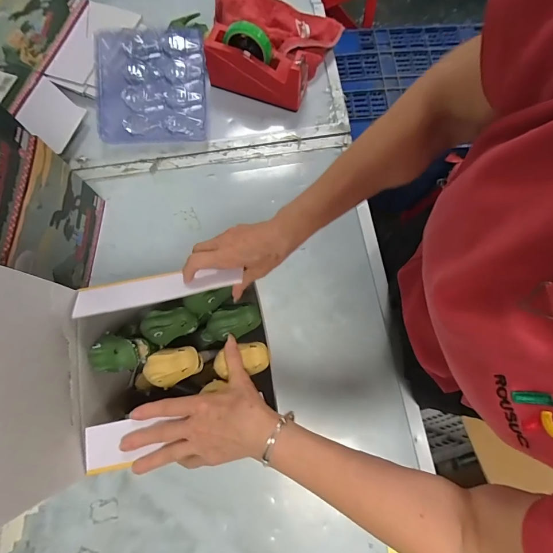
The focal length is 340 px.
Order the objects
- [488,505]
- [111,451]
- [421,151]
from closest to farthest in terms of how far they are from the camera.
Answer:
[488,505], [421,151], [111,451]

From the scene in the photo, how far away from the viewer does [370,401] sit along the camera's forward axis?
583mm

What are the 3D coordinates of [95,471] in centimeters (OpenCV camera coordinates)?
(-20.0, 21.6, 37.1)

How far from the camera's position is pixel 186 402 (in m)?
0.38

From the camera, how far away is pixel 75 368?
0.39 meters

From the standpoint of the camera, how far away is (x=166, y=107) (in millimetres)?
676

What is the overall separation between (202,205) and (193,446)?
0.45 metres

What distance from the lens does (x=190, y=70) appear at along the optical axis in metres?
0.68

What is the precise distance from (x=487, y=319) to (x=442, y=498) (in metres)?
0.16

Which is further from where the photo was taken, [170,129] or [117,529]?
[170,129]

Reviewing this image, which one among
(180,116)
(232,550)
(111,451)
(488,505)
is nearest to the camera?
(488,505)

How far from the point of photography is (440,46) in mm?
1082

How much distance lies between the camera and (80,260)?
0.59 metres

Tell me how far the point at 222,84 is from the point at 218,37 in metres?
0.09

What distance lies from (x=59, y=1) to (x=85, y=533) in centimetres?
104.5

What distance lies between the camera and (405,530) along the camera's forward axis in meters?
0.27

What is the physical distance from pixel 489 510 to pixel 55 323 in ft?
1.45

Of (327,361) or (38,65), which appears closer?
(327,361)

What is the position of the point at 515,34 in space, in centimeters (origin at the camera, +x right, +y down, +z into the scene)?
(15.2, -15.4, 21.4)

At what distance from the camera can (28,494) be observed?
0.958 feet

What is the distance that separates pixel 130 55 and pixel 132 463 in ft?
2.38

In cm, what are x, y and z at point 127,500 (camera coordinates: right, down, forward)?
(-24.1, 36.1, 54.0)

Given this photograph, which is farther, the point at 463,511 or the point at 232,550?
the point at 232,550
